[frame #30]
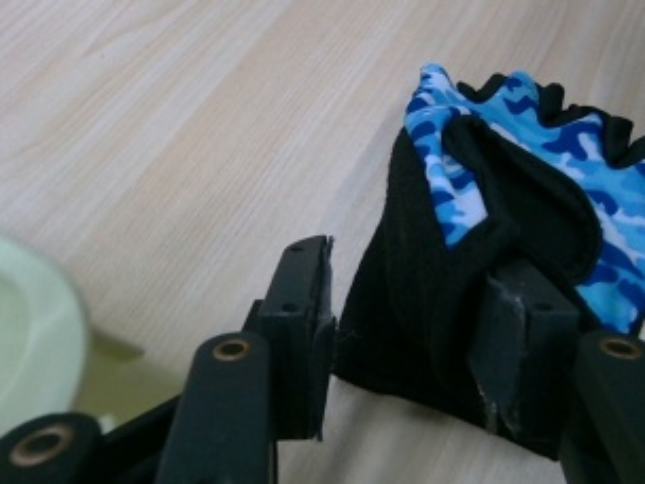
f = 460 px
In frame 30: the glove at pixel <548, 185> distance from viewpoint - 126 mm
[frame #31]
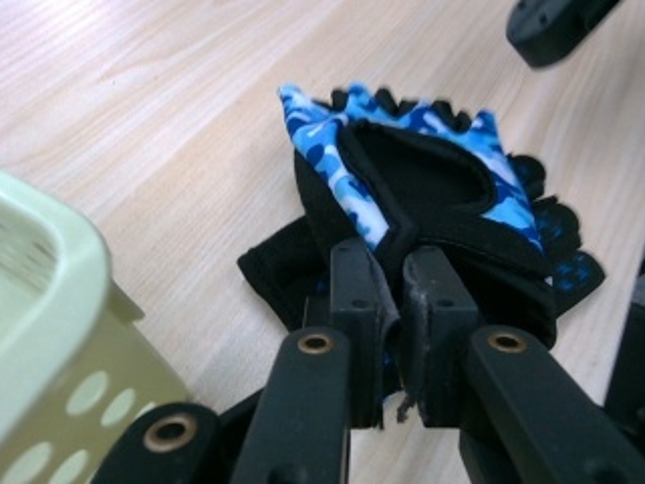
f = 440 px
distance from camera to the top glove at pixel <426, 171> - 137 mm
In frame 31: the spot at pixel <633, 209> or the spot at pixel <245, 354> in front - the spot at pixel <245, 354>
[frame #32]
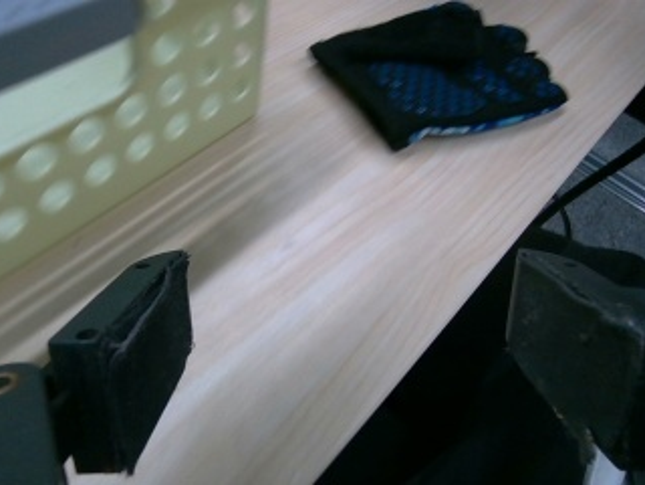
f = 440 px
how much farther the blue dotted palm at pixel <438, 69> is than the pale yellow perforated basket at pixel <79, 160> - 92 mm
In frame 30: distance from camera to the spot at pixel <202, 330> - 152 mm
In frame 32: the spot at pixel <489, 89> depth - 210 mm
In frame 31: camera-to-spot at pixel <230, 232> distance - 175 mm
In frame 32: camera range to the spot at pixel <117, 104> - 121 mm
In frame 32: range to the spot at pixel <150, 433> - 75 mm
